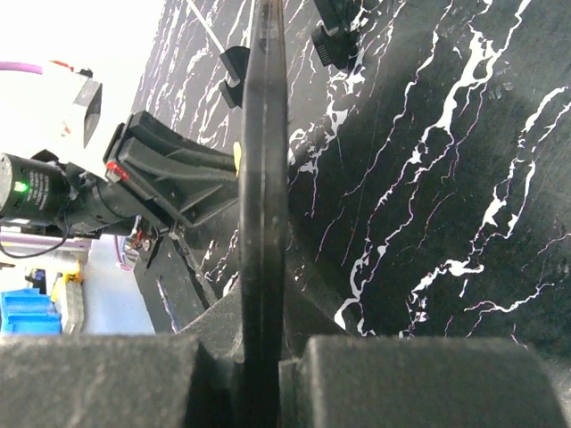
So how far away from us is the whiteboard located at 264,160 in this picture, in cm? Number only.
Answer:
6.4
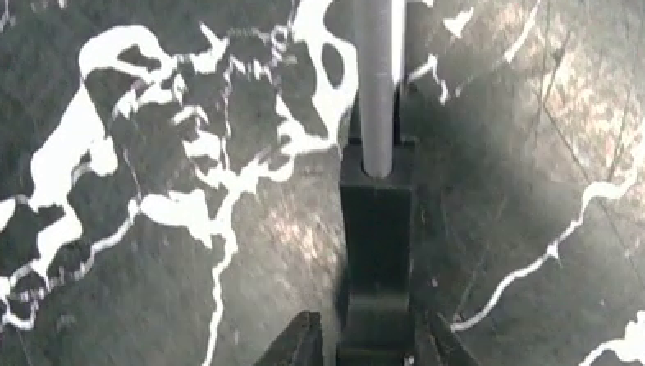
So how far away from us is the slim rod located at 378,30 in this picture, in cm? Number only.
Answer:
15.0
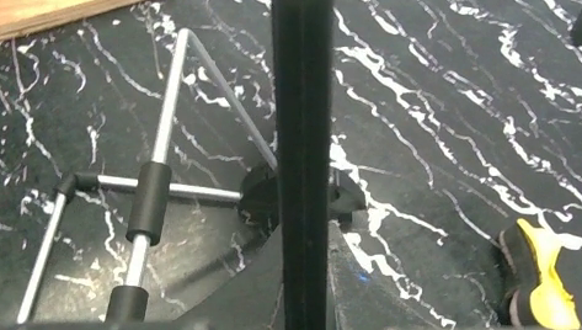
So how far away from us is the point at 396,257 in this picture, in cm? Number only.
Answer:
31.6
